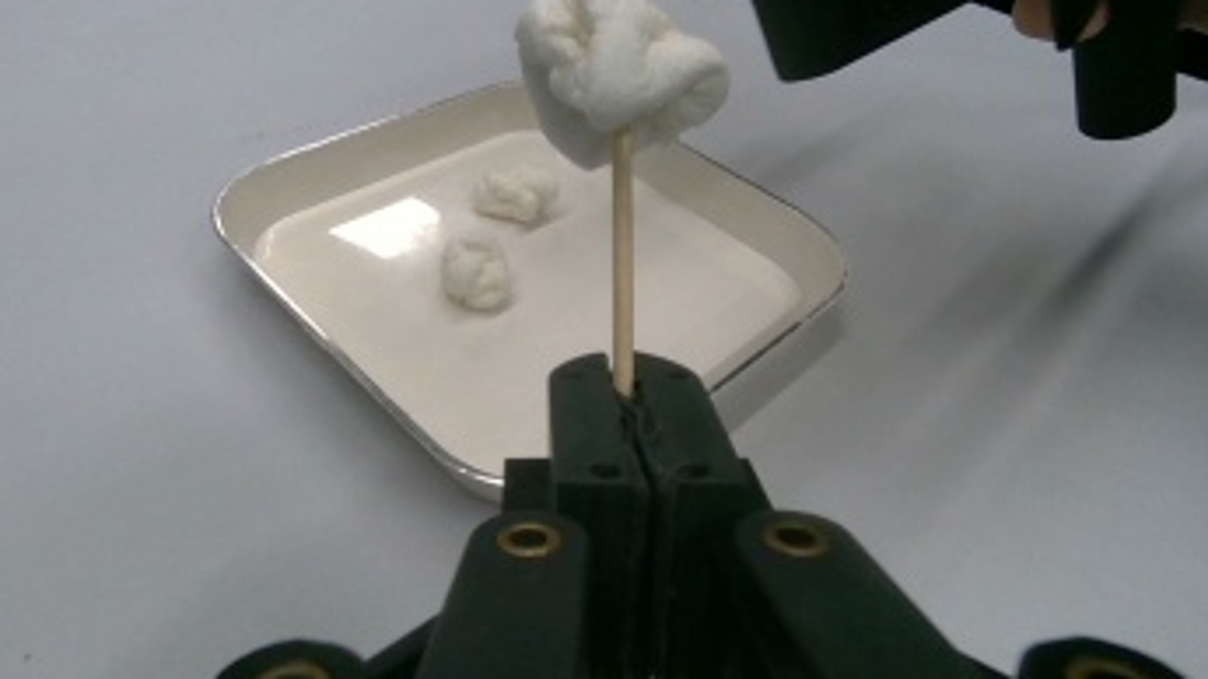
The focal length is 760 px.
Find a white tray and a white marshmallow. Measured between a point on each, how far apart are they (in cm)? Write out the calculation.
White tray: pixel (744, 267), depth ≈ 25.0 cm
White marshmallow: pixel (516, 190), depth ≈ 24.5 cm
Difference across the image ≈ 7.8 cm
Depth difference = 25.0 − 24.5 = 0.5 cm
Total distance = √(difference across the image² + depth difference²) = √(7.8² + 0.5²) = 7.8 cm
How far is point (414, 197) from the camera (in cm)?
25.8
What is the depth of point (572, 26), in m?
0.115
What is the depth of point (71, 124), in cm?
27.3
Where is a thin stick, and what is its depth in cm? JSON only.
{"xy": [625, 141], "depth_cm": 11.8}
